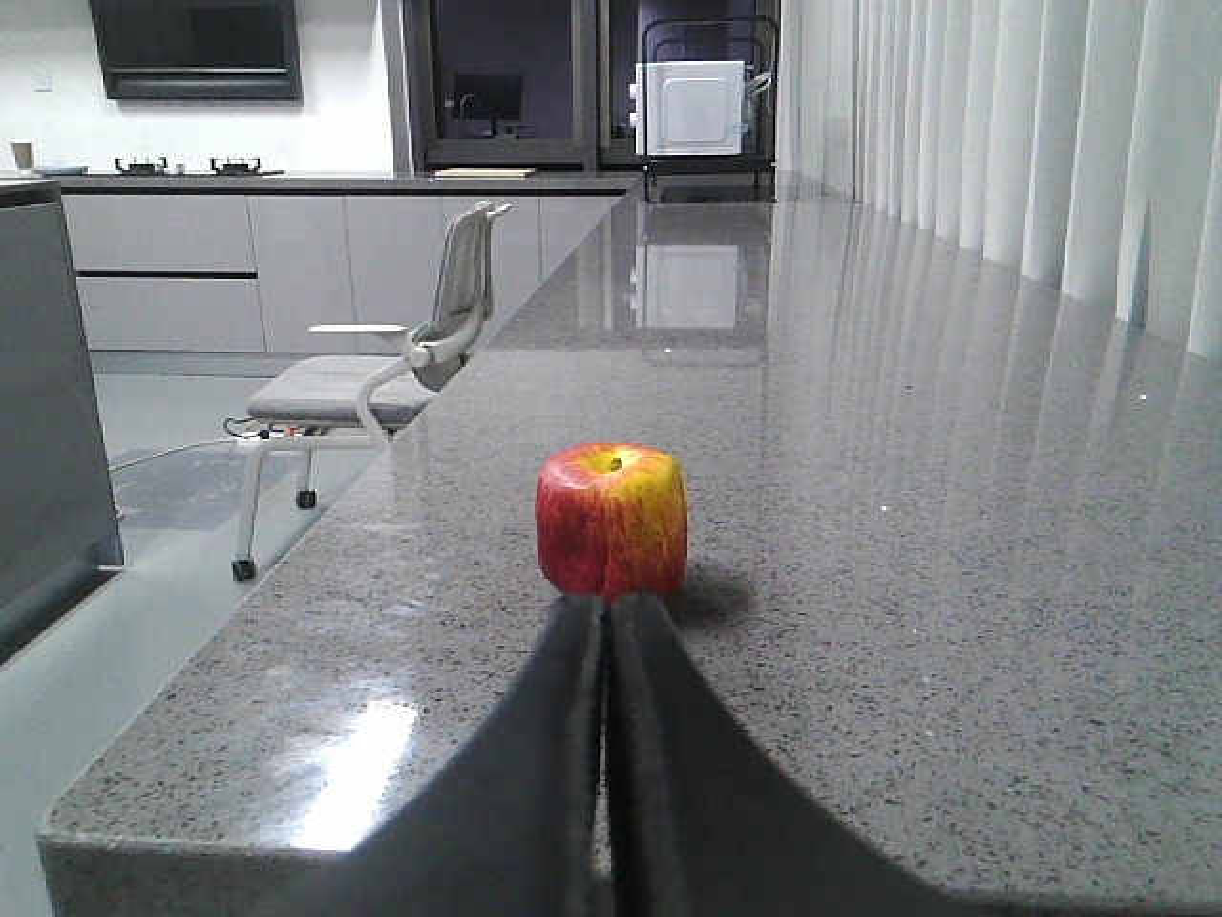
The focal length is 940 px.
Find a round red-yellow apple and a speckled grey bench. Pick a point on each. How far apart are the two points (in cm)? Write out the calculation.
Round red-yellow apple: pixel (611, 520), depth ≈ 37.9 cm
Speckled grey bench: pixel (917, 631), depth ≈ 38.8 cm
Offset in the image plane ≈ 13.3 cm
Depth offset = 38.8 − 37.9 = 0.9 cm
Total distance = √(offset in the image plane² + depth offset²) = √(13.3² + 0.9²) = 13.3 cm
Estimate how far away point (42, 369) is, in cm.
209.6
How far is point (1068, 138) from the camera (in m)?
1.195
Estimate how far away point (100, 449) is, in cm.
231.0
